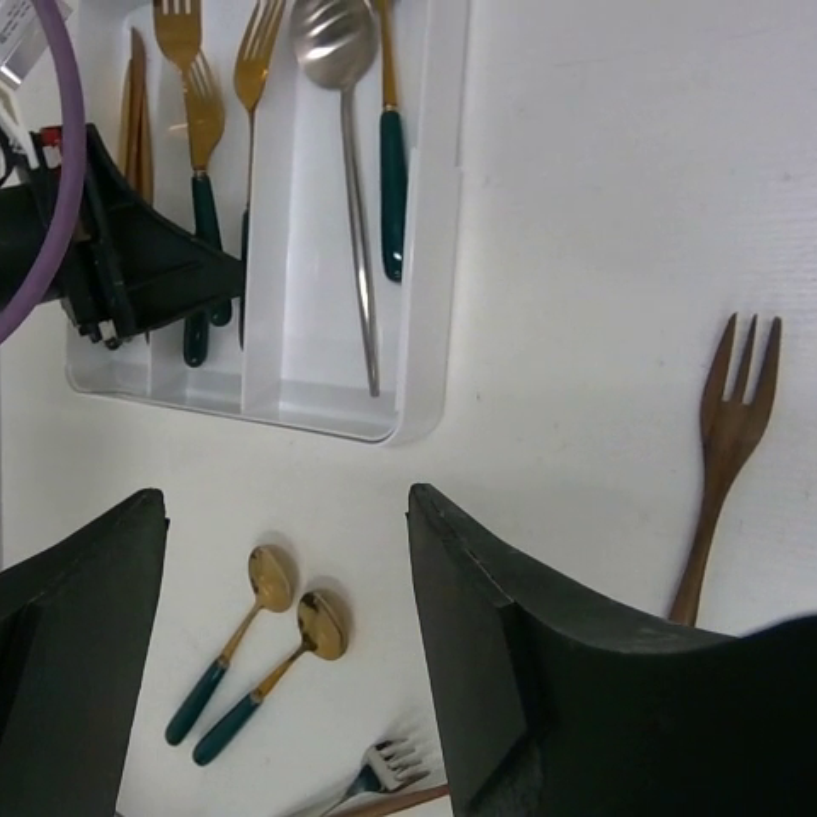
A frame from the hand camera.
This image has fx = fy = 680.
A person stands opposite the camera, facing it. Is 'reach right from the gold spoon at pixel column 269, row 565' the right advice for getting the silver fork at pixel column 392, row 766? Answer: No.
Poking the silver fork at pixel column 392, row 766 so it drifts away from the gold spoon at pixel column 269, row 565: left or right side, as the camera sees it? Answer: Left.
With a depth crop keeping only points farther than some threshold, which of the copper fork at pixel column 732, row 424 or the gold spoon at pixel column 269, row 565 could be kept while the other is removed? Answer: The gold spoon.
